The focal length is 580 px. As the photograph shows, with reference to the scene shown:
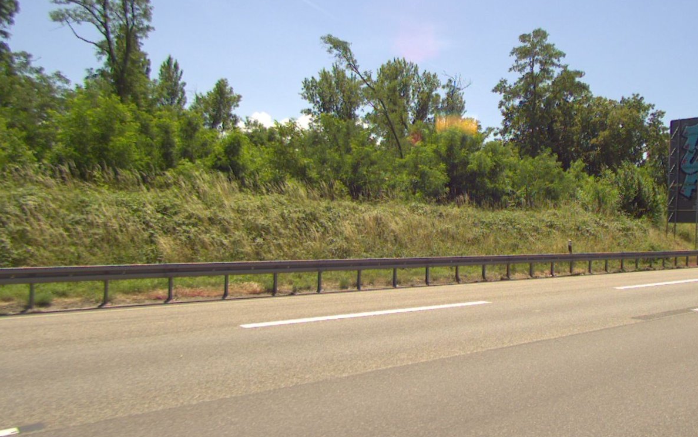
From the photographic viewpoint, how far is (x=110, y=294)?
1326 cm

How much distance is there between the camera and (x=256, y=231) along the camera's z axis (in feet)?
58.9

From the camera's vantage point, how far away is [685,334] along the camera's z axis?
8213 millimetres

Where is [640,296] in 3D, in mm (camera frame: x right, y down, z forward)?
(7182, 1834, 13635)

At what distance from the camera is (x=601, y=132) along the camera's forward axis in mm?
66089

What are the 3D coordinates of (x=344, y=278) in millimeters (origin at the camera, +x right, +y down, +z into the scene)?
(-114, 1646, 16723)

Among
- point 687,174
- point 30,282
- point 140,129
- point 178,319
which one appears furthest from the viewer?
point 687,174

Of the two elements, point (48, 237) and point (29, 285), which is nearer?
point (29, 285)

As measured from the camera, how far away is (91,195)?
17.0 metres

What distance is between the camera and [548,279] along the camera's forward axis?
19.0m

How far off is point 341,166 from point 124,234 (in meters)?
16.1

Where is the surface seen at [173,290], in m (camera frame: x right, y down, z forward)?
(-4.08, 1.64, 14.21)

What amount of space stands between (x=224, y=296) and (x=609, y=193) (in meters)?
31.5

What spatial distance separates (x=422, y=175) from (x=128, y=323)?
67.5ft

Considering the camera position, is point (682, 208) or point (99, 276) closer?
point (99, 276)

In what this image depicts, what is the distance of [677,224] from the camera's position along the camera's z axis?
36815 millimetres

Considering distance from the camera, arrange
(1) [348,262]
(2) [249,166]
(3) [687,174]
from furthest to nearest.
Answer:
(3) [687,174]
(2) [249,166]
(1) [348,262]

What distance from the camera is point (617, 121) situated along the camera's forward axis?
204ft

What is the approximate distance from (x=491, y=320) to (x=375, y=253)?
9.55 meters

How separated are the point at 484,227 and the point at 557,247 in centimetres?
345

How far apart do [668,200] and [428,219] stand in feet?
84.2

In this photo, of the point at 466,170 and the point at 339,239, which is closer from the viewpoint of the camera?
the point at 339,239

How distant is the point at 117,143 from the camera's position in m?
23.9
